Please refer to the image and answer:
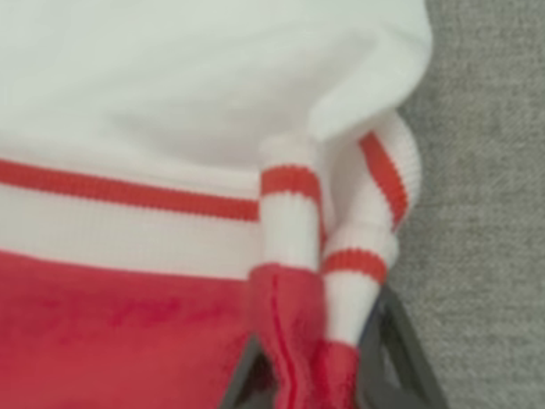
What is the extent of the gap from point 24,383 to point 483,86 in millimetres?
95

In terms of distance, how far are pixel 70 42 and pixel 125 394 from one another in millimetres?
68

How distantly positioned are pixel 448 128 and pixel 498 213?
0.066 ft

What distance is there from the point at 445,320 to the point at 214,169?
43 mm

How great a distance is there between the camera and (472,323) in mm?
102

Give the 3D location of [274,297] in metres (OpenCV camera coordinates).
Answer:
(0.000, 0.011, 0.083)

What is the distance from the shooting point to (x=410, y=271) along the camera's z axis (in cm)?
10.8

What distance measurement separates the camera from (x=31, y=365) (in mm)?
102

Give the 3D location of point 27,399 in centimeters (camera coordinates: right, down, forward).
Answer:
(-3.5, 2.8, 9.8)

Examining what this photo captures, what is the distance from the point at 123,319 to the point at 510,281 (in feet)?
0.197

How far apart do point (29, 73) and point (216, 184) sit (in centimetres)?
4.3

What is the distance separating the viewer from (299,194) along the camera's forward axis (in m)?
0.093

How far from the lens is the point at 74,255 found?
0.108 m

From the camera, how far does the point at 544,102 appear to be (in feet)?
0.408

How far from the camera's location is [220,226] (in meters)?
0.107

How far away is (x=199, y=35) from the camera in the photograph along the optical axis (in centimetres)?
12.3

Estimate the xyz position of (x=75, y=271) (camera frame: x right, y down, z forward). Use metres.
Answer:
(-0.030, 0.010, 0.106)

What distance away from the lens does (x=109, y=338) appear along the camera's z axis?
0.335 ft
